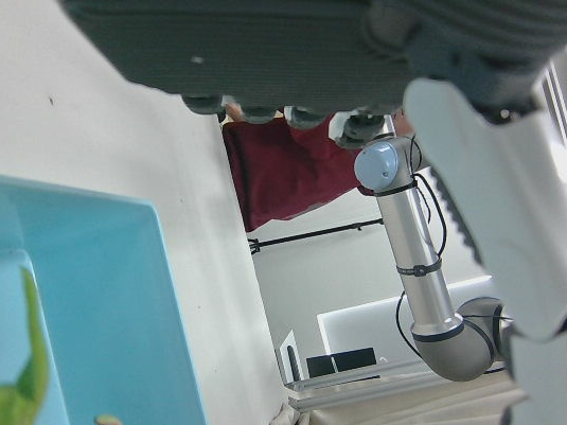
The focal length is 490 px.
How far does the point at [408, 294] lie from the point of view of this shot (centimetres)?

Around 83.0 cm

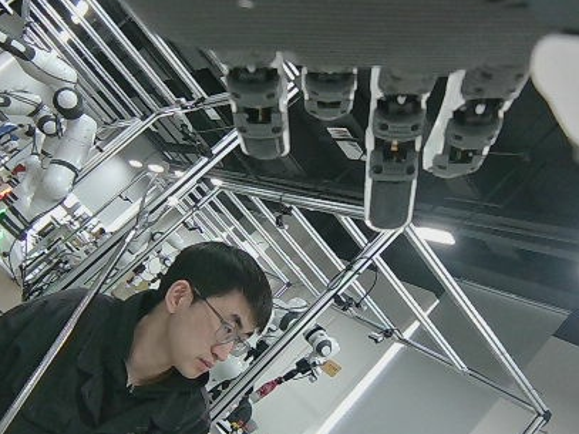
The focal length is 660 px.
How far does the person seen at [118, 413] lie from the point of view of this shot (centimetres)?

Around 123.9 cm

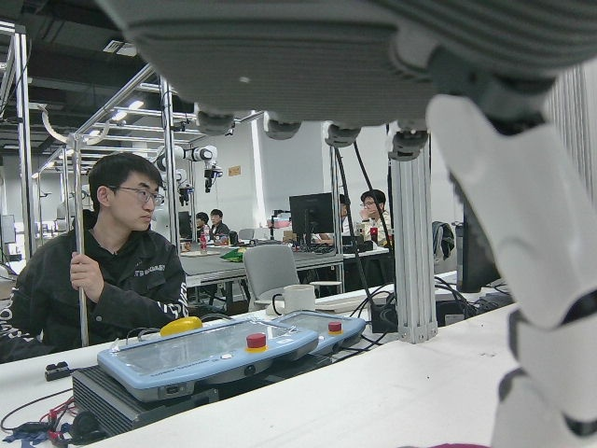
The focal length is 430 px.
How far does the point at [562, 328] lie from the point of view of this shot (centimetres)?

Around 7.5 cm

